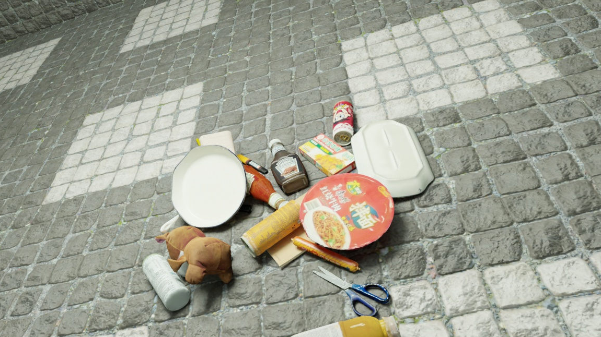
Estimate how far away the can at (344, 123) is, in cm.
125.9
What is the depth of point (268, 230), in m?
1.018
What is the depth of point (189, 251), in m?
0.993
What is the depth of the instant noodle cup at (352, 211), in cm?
100.2
